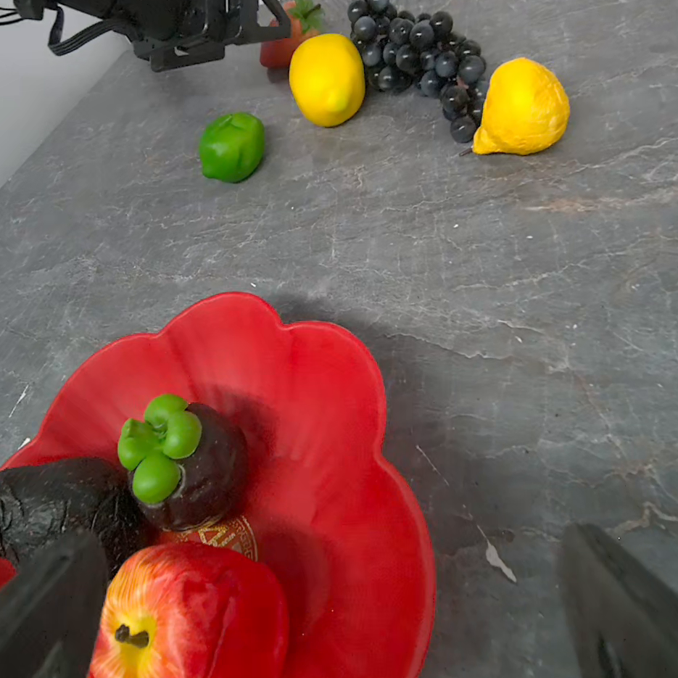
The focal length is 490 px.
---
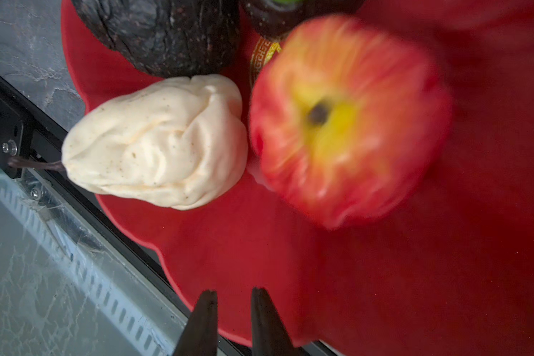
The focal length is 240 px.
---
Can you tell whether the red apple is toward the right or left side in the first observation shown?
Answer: left
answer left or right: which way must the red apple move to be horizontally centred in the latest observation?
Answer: left
